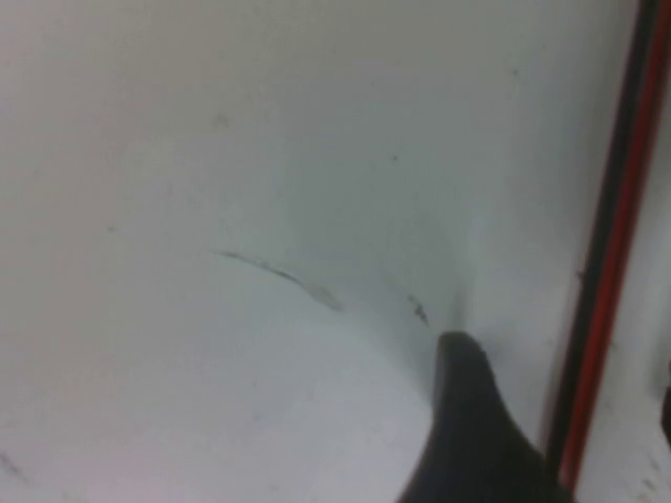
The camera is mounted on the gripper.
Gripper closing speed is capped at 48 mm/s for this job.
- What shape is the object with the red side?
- It is long, thin and straight, like a rod or strip.
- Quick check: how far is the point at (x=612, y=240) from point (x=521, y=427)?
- 6.3 cm
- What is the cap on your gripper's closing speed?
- My gripper's closing speed is capped at 48 mm/s.
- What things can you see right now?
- A pale scuffed surface, a thin dark-and-red strip, and dark gripper fingertips.
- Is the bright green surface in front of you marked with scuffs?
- The surface does have scuffs, but it is pale grey-white, not bright green.
